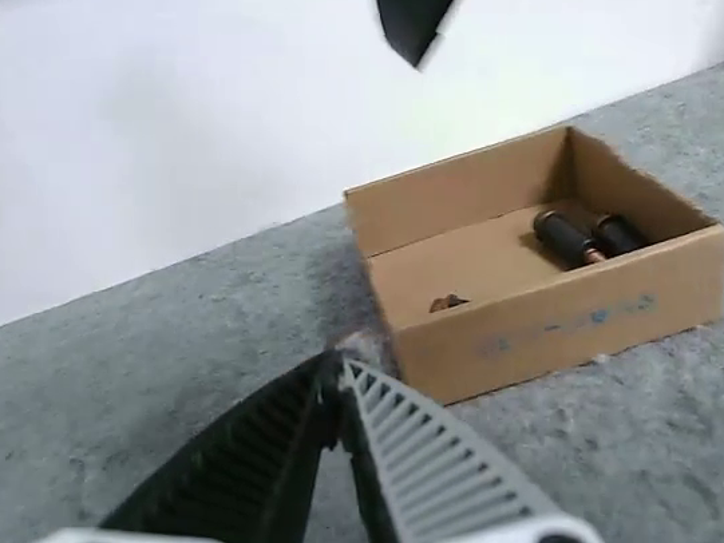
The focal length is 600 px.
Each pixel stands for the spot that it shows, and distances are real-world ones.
* **pixel 442,225 to pixel 230,10 dist:** 19.7cm
* **direct distance pixel 250,539–pixel 606,254:** 28.7cm
* **pixel 542,126-pixel 442,225 closer to camera:** pixel 442,225
* **pixel 250,539 camera depth:** 8.1cm
* **pixel 574,138 depth from viewpoint:** 37.4cm
* **closer: pixel 357,138 or pixel 606,254:** pixel 606,254
* **pixel 230,10 distance to camera:** 39.6cm
